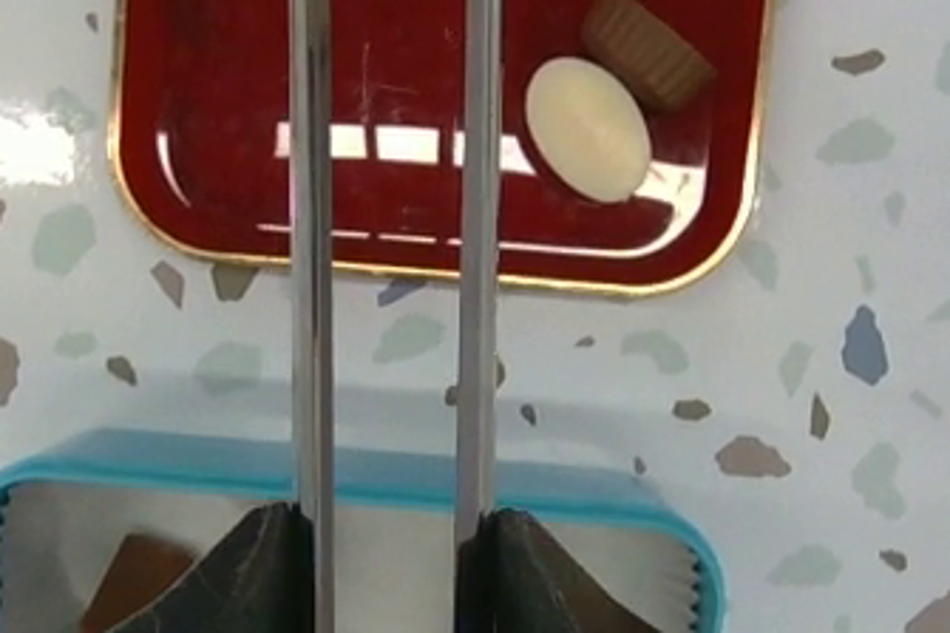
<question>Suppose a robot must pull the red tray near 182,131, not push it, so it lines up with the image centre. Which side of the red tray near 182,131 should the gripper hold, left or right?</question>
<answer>right</answer>
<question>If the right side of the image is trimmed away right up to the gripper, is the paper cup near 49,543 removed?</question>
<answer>no</answer>
